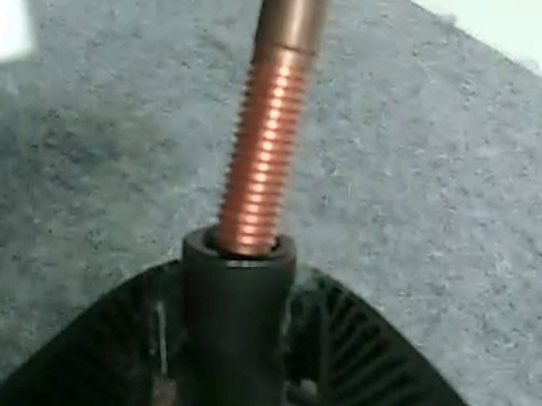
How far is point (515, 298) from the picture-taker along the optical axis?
30.4 cm

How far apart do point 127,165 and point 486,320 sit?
159 millimetres

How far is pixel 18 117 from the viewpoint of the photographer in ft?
1.017

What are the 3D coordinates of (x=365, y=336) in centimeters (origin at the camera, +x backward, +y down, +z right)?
(-11.0, 2.0, 1.4)

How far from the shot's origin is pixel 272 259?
11.6cm

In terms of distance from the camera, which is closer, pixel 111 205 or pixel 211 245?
pixel 211 245

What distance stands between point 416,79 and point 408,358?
0.339 meters

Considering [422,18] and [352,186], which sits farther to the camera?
[422,18]

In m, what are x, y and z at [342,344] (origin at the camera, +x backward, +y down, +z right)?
(-0.109, 0.021, 0.011)

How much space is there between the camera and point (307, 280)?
0.124 meters

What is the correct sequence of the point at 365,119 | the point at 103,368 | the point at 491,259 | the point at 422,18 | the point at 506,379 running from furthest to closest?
the point at 422,18, the point at 365,119, the point at 491,259, the point at 506,379, the point at 103,368

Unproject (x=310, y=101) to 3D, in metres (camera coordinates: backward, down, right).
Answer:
(-0.376, -0.053, 0.021)

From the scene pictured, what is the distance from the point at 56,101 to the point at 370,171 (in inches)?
5.85

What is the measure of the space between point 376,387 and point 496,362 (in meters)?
0.194

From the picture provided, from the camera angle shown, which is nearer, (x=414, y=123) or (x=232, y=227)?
(x=232, y=227)

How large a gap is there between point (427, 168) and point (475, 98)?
0.295 feet

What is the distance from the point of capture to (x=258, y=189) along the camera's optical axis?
4.48 inches

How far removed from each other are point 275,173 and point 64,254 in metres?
0.166

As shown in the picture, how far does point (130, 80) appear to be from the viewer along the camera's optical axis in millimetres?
349

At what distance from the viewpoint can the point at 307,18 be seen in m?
0.112

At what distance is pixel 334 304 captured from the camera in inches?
4.68

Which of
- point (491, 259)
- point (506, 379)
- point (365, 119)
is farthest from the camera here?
point (365, 119)

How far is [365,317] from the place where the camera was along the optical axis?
11.5 cm
